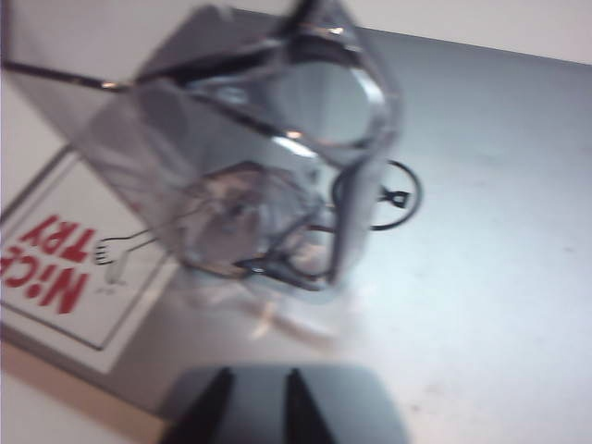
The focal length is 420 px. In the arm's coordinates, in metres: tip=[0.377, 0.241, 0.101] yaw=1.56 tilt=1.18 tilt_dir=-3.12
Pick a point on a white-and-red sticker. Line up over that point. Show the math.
White-and-red sticker: at (64, 267)
Where the gripper would land: (286, 430)
Gap right in the picture ≈ -0.097 m
Gap up in the picture ≈ 0.060 m
Picture right, in the arm's axes = (cos(yaw), sin(yaw)) = (cos(1.56), sin(1.56)) = (0.011, 1.000)
Picture up, in the arm's axes = (-sin(yaw), cos(yaw)) = (-1.000, 0.011)
Move = gap right × picture right + gap up × picture up = -0.097 × (0.011, 1.000) + 0.060 × (-1.000, 0.011) = (-0.061, -0.096) m
New position = tip + move = (0.377, 0.241) + (-0.061, -0.096) = (0.316, 0.145) m
Distance to move = √((-0.061)² + (-0.096)²) = 0.114 m
Already lined up (within 0.02 m)? 0.114 ≥ 0.02, so no
